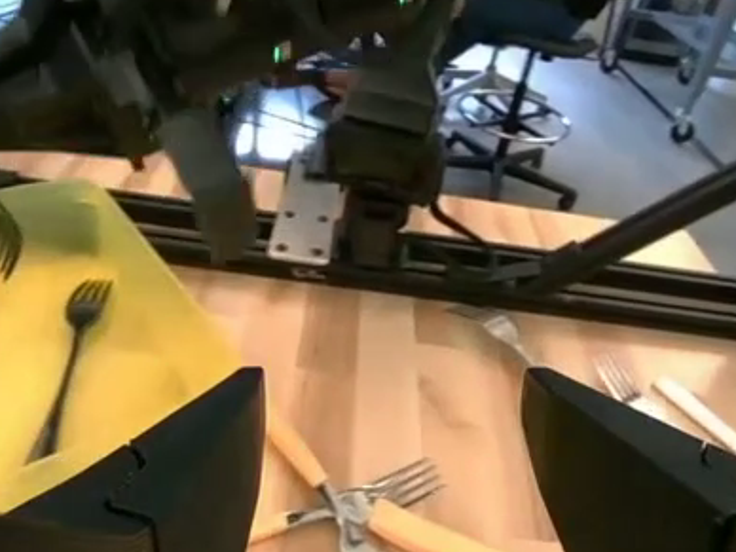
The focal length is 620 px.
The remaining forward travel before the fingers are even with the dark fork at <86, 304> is 0.31m.
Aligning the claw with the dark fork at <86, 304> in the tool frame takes 0.19m left and 0.11m down.
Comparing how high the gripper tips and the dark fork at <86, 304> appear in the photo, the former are lower.
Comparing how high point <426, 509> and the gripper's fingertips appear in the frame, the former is lower.
